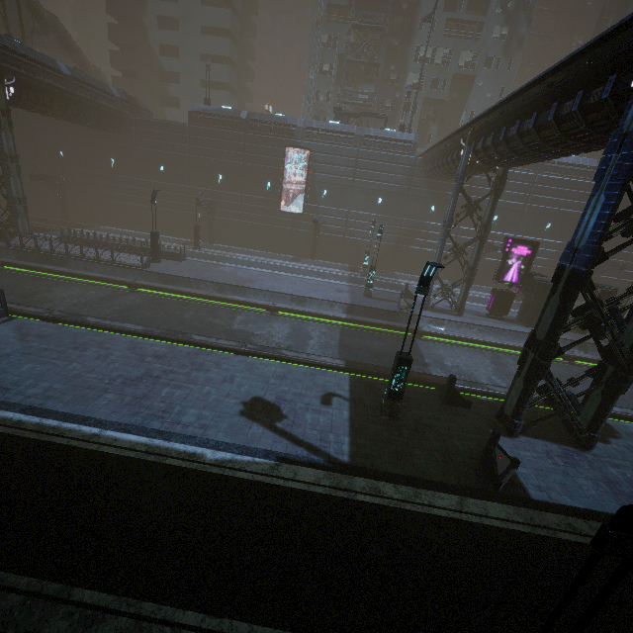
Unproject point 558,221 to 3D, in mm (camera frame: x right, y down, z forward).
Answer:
(25286, -9980, 33094)

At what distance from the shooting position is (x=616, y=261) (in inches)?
1222

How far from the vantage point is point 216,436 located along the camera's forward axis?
30.4 ft

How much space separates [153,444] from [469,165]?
23923mm

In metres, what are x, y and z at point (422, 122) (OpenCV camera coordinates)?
(14.94, -27.31, 44.47)

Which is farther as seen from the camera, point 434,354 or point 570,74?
point 434,354

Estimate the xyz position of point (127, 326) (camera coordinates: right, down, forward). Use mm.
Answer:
(-9360, 513, 15641)

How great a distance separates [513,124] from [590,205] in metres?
8.37

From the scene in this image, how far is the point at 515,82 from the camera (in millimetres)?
60719

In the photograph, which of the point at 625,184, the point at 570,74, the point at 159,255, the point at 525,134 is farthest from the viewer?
the point at 159,255

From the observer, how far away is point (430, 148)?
27.9m

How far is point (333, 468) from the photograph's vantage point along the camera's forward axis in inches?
346

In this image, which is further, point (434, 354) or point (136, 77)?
point (136, 77)

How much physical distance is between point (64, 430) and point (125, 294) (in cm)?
1500

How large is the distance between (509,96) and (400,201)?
20.5m

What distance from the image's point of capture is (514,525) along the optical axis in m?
7.89

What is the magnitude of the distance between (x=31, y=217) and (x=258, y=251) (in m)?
27.0

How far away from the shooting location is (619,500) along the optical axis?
359 inches

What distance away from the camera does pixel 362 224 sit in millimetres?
34906

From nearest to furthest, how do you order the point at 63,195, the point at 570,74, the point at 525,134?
the point at 570,74
the point at 525,134
the point at 63,195

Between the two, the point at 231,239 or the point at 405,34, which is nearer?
the point at 231,239

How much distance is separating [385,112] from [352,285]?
29745 mm

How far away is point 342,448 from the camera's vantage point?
9.52 metres
